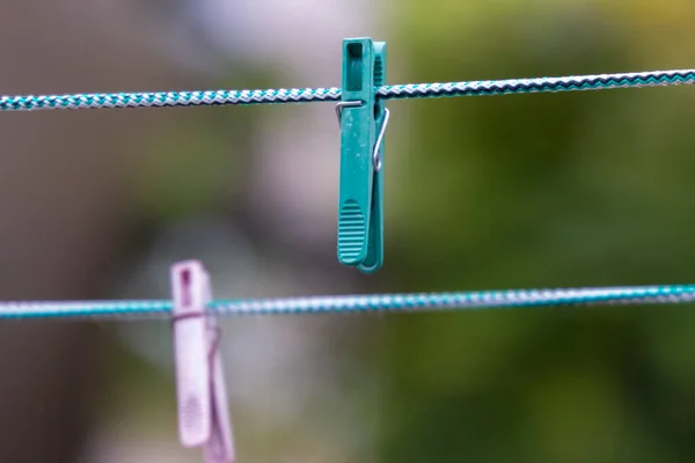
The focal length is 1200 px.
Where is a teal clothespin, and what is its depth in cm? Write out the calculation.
Position in the image: (361, 154)
Endpoints: (361, 270), (364, 38)
Size in pixels = sqrt((364 - 361)^2 + (270 - 38)^2) = 232 px
Physical size ≈ 7.2 cm
Distance from the camera = focal length * physical size / size in pixels = 1200 * 7.2 / 232 = 37.2 cm
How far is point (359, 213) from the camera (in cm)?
37.2
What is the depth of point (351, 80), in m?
0.374
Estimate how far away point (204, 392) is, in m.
0.465
